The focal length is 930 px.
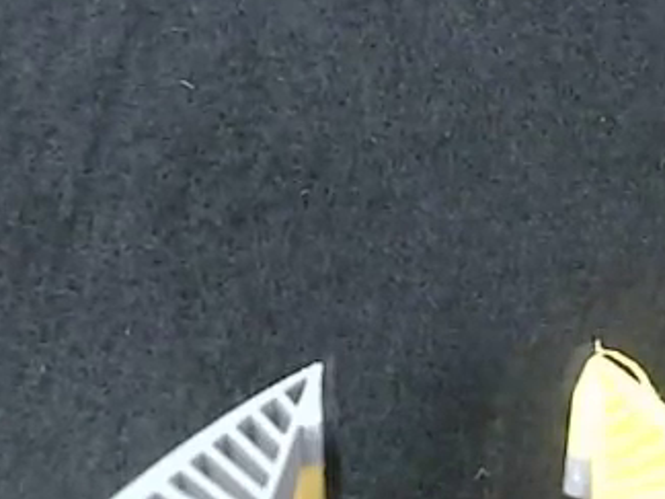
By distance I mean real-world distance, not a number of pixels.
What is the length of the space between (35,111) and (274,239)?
5.1 cm

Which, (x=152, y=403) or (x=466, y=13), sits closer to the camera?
(x=152, y=403)

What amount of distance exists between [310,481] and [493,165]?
83 millimetres

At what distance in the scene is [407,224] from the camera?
0.173m

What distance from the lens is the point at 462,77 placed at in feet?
0.600

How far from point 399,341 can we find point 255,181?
4.0 centimetres

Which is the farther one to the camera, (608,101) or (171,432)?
(608,101)

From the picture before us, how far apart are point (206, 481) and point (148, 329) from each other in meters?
0.065

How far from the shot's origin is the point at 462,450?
0.161 meters

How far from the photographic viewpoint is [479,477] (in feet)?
0.522

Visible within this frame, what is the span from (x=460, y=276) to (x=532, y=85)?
0.042 meters

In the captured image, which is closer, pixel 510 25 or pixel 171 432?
pixel 171 432

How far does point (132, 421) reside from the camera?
0.162 m

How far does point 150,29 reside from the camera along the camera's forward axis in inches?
7.30

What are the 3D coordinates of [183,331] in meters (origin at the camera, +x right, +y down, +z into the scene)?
(-0.026, 0.015, 0.167)

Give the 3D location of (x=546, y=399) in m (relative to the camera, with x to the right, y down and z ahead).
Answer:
(0.038, 0.027, 0.163)

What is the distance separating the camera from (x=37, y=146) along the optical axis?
0.582ft

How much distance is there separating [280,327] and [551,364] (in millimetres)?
49

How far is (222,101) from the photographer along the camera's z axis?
0.593 feet

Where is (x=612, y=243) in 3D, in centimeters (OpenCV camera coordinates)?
(5.3, -0.1, 17.2)

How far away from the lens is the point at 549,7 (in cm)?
18.8
